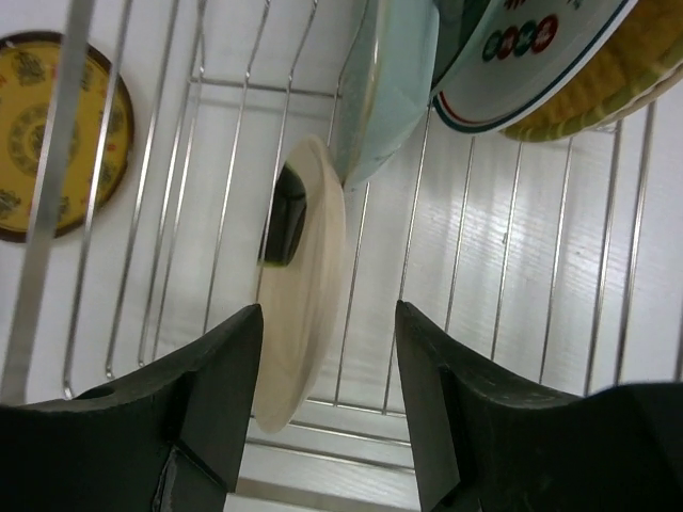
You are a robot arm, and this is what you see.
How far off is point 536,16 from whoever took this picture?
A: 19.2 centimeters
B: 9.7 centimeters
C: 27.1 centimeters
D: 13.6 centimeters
A
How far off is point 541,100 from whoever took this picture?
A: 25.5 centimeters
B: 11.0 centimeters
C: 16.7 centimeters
C
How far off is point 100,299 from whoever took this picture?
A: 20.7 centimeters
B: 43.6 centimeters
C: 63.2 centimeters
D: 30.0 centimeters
D
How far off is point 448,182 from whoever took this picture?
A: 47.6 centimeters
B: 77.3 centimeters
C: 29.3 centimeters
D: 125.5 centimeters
C
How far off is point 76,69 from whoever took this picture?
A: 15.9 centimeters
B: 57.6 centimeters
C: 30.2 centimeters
C
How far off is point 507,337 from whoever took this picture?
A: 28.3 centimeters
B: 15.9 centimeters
A
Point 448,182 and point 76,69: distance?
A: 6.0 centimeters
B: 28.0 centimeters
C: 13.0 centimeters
B
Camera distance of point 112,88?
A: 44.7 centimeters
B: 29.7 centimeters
B
